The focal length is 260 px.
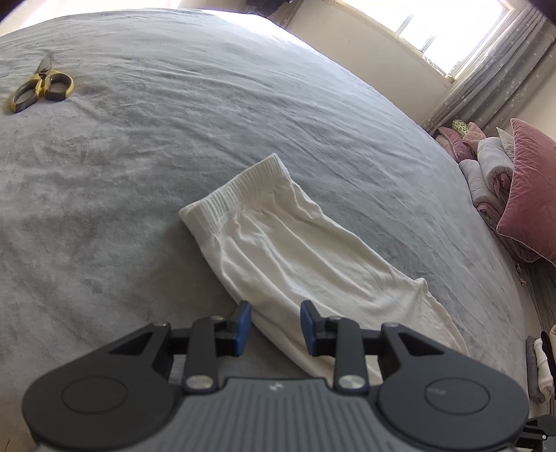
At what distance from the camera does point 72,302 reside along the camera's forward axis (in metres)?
0.12

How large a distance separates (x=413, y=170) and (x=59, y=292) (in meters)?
0.70

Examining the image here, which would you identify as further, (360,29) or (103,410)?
(360,29)

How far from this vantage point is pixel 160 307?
5.73 inches

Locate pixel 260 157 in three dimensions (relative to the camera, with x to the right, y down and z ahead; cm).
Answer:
(-1.8, -9.8, 27.8)

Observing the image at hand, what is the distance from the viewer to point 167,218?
0.18 metres

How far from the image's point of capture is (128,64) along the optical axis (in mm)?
286

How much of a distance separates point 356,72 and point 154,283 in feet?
8.43

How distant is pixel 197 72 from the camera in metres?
0.35

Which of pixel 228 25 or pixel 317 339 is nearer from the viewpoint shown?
pixel 317 339

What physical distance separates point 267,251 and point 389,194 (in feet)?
1.00

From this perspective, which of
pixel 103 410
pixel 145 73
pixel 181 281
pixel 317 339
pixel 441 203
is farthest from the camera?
pixel 441 203

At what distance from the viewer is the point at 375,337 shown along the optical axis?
0.10 meters

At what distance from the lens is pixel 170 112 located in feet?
0.85

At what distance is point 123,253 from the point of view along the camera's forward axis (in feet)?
0.50

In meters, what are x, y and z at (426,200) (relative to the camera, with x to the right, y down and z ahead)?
(0.331, -0.099, 0.498)

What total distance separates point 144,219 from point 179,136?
115 millimetres

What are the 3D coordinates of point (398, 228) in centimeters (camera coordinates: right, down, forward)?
(18.0, -2.4, 35.2)

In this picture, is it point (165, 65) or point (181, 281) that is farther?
point (165, 65)

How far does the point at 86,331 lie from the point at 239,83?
432mm

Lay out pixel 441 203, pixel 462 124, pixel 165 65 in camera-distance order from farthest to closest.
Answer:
pixel 462 124
pixel 441 203
pixel 165 65

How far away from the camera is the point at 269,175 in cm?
21.8

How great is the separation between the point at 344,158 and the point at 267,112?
14.4 cm
